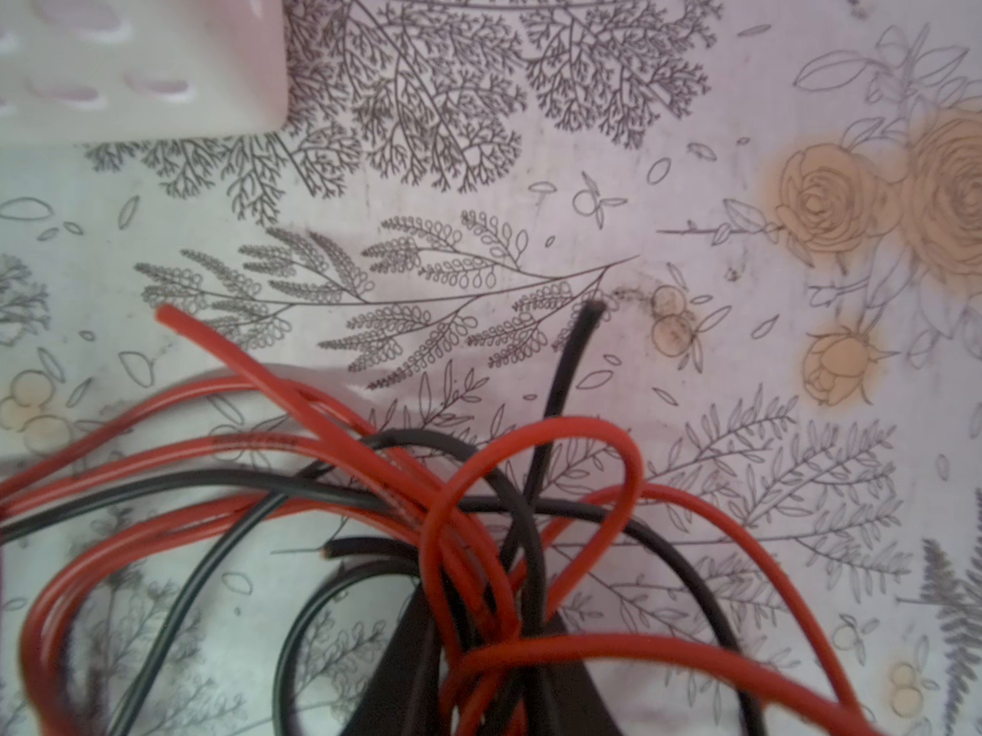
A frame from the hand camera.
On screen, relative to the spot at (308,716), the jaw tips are higher.
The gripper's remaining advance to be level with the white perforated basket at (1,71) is 16 mm.
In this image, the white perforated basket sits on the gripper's left.
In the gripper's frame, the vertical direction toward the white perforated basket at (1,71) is up.
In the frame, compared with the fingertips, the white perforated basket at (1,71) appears higher.
